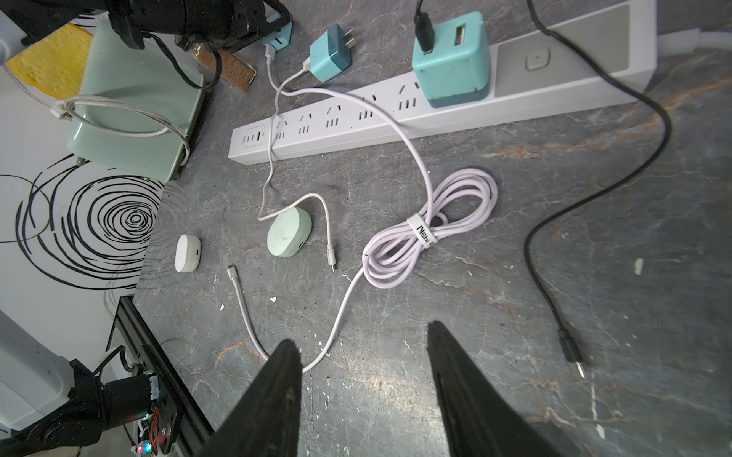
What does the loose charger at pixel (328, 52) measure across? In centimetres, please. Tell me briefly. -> Probably around 6.3 cm.
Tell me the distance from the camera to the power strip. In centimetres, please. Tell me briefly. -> Roughly 26.4 cm from the viewpoint.
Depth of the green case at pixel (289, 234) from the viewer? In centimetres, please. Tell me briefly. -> Around 29.9 cm.
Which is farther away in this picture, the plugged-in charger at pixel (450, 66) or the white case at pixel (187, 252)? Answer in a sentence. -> That's the white case.
